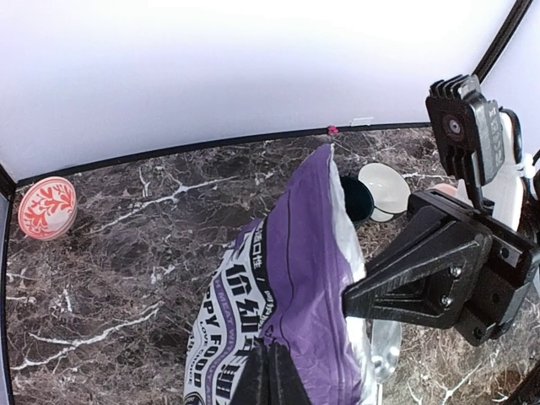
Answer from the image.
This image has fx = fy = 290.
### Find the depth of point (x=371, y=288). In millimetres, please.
Depth: 135 millimetres.

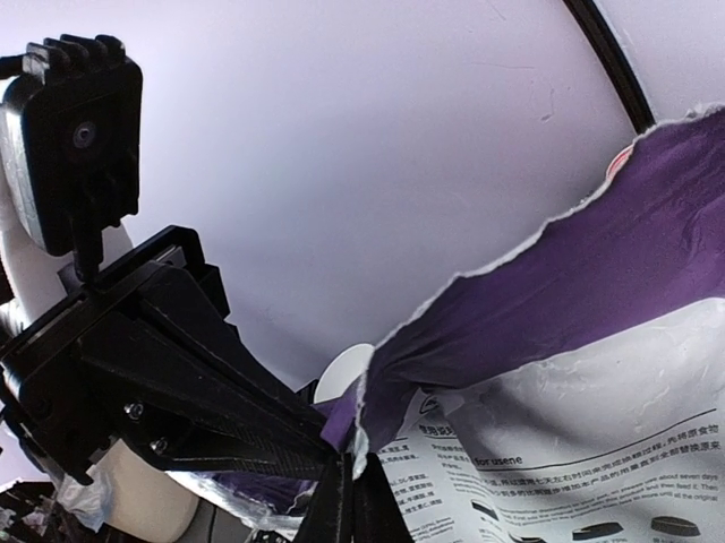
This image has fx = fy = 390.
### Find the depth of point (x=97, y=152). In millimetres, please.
Depth: 81 millimetres.

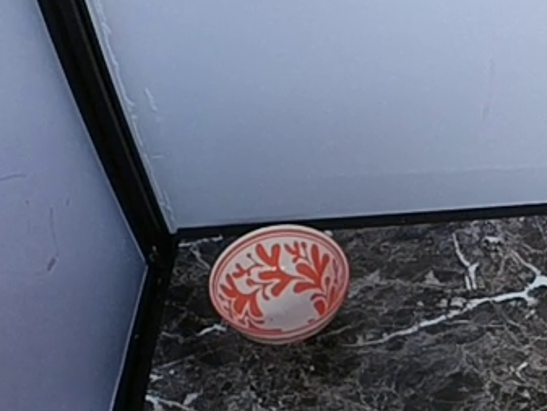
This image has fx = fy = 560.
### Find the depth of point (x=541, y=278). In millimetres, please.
Depth: 468 millimetres.

